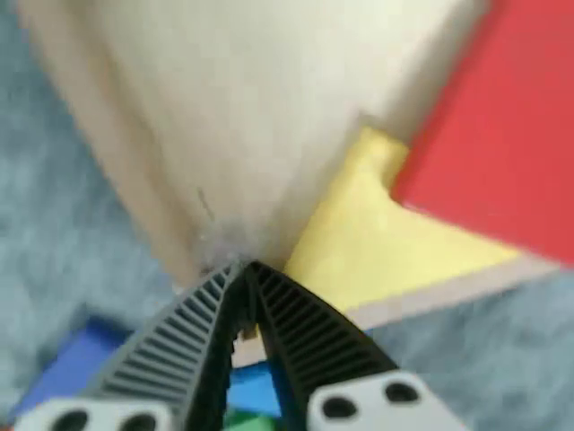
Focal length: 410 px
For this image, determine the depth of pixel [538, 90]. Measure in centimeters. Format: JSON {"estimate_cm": 9.6}
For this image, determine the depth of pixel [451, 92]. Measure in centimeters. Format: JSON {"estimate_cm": 9.5}
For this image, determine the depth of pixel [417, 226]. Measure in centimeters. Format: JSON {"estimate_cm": 11.1}
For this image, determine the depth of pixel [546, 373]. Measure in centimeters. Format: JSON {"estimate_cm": 14.6}
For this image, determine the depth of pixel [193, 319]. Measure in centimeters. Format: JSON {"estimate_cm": 9.5}
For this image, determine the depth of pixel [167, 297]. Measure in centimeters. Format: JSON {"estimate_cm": 12.1}
